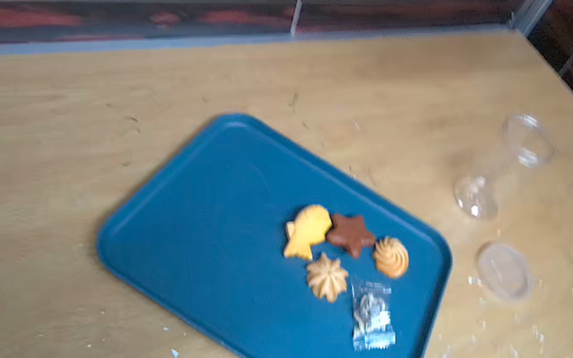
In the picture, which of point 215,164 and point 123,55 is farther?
point 123,55

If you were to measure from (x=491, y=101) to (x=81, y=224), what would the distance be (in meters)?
0.602

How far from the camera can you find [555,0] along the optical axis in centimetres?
75.5

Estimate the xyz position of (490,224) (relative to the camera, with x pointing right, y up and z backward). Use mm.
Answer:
(261, -54, -503)

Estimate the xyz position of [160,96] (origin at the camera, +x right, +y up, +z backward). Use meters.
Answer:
(-0.142, 0.090, -0.521)

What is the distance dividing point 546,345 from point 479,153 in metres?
0.258

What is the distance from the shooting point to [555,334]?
0.431 m

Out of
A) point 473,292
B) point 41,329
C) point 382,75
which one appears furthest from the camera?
point 382,75

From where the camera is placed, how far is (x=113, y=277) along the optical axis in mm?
388

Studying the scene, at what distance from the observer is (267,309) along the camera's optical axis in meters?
0.392

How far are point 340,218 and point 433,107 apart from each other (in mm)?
275

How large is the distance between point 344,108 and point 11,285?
0.400 meters

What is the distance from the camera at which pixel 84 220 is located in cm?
41.4

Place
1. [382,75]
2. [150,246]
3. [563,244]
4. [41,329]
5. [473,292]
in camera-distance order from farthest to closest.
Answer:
1. [382,75]
2. [563,244]
3. [473,292]
4. [150,246]
5. [41,329]

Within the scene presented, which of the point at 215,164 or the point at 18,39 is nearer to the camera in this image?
the point at 215,164

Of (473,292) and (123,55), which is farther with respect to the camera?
(123,55)

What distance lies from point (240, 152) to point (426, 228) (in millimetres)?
227

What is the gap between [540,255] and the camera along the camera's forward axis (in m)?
0.491

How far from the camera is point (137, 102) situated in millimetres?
509

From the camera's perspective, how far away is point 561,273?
48.1 centimetres

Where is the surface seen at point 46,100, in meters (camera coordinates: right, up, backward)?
(-0.246, 0.077, -0.487)

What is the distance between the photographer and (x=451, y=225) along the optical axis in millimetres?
492

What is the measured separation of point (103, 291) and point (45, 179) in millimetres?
125
